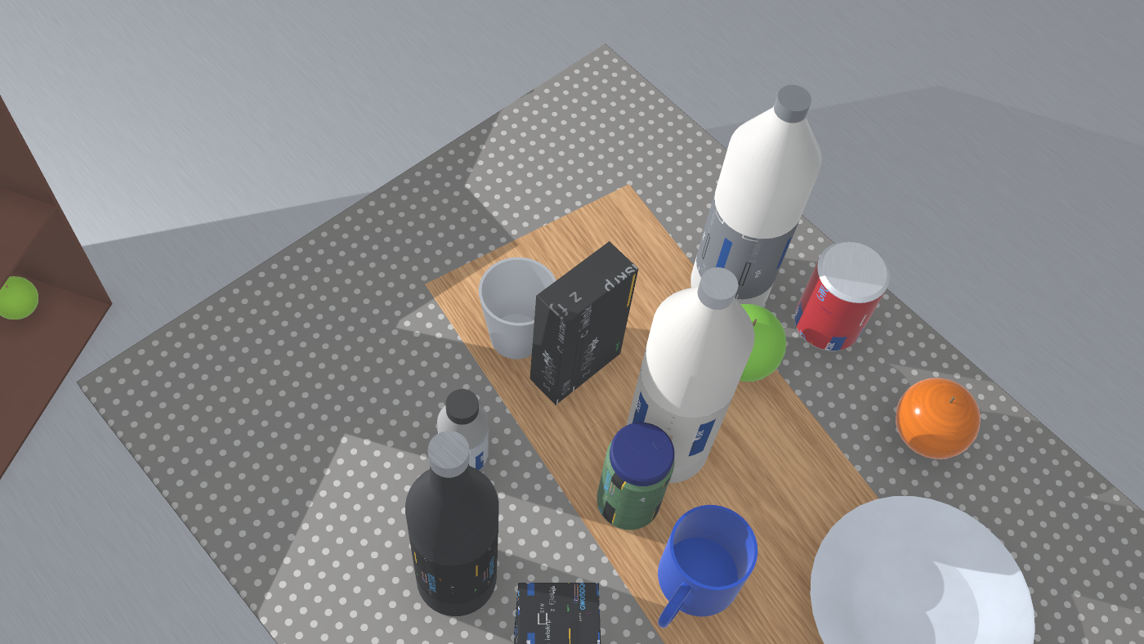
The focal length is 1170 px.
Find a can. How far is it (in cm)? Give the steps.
Pixel: (841, 295)
Edge pixels: (816, 347), (866, 245)
Size in the image = √((866 − 816)² + (347 − 245)²) = 114 px
Actual size ≈ 12.3 cm
Depth = focal length × actual size / size in the image = 1170 × 12.3 / 114 = 126.2 cm
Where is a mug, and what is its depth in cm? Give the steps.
Pixel: (708, 560)
Edge pixels: (707, 505), (707, 615)
Size in the image = 615 − 505 = 110 px
Actual size ≈ 10.2 cm
Depth = focal length × actual size / size in the image = 1170 × 10.2 / 110 = 108.5 cm
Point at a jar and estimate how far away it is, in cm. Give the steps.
Pixel: (635, 476)
Edge pixels: (603, 468), (667, 484)
Size in the image = √((667 − 603)² + (484 − 468)²) = 66 px
Actual size ≈ 6.0 cm
Depth = focal length × actual size / size in the image = 1170 × 6.0 / 66 = 106.4 cm
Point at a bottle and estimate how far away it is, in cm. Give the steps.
Pixel: (694, 367)
Edge pixels: (645, 354), (735, 391)
Size in the image = √((735 − 645)² + (391 − 354)²) = 97 px
Actual size ≈ 8.4 cm
Depth = focal length × actual size / size in the image = 1170 × 8.4 / 97 = 101.3 cm
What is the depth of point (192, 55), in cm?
249.2
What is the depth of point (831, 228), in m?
2.378
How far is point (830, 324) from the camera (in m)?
1.216
